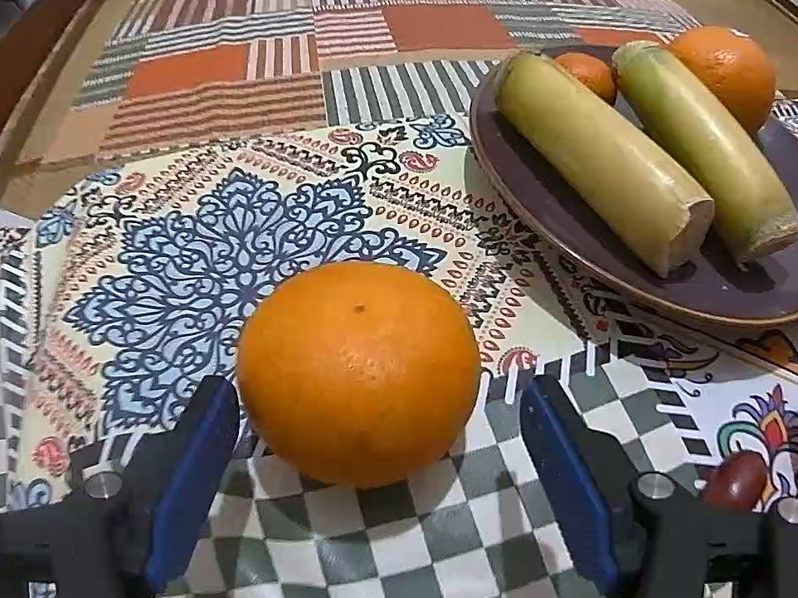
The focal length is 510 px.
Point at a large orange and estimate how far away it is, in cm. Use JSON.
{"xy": [360, 367], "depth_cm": 11.0}
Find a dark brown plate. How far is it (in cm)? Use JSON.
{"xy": [788, 284], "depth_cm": 15.6}
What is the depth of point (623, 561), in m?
0.06
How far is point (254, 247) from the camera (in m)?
0.20
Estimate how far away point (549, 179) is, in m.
0.20
